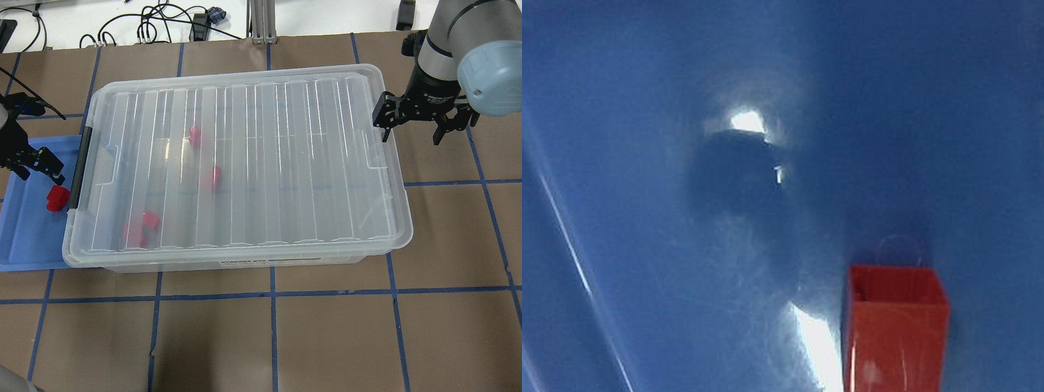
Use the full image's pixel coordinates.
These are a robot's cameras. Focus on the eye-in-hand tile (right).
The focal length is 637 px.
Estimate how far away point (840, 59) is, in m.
0.208
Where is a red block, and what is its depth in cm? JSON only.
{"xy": [897, 354], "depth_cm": 20.5}
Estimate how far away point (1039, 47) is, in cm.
21.3
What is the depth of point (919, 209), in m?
0.225
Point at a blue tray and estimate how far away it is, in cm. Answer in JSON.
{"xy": [596, 109], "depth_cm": 20.5}
